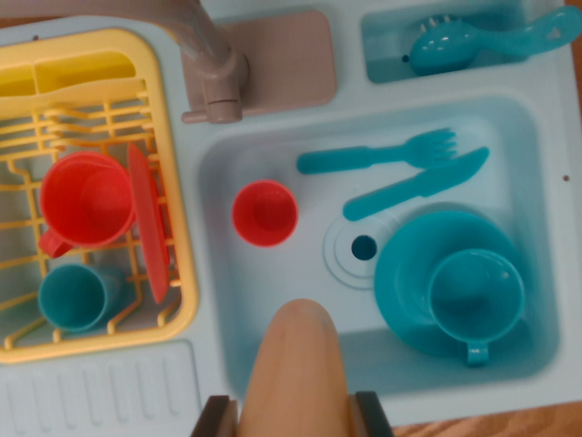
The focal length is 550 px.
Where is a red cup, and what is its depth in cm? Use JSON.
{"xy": [265, 209], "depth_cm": 38.7}
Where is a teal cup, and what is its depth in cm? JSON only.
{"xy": [476, 298], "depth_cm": 37.9}
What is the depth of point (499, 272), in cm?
35.9
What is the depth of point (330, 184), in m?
0.385
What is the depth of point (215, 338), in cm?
33.4
